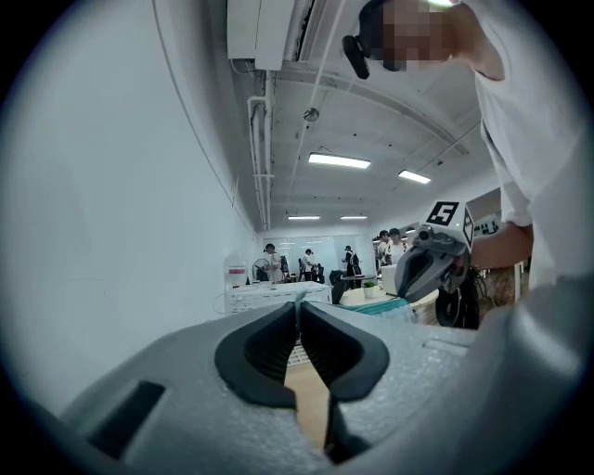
3D dist pixel (334, 113) to pixel (183, 136):
2.613 m
depth order pixel (316, 314) vs pixel (350, 183) - farther:
pixel (350, 183)
pixel (183, 136) depth value:
0.695 m
measured depth of pixel (328, 162):
2.376 m
point-to-point distance pixel (179, 214)–pixel (173, 190):
0.169 m
